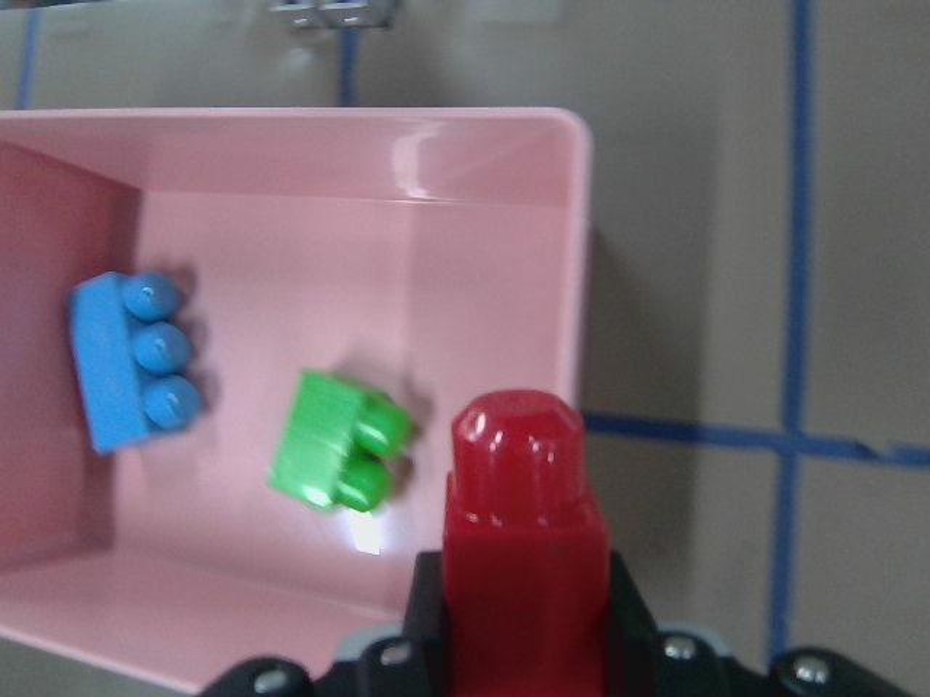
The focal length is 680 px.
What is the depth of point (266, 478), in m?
0.377
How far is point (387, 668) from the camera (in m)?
0.108
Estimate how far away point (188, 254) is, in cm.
40.1
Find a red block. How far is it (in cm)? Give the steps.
Location: (523, 553)
Edge pixels: (443, 543), (608, 543)
Size in the image = 608 − 443 = 165 px
True size ≈ 3.1 cm
Distance = focal length × true size ÷ size in the image = 680 × 3.1 ÷ 165 = 12.8 cm
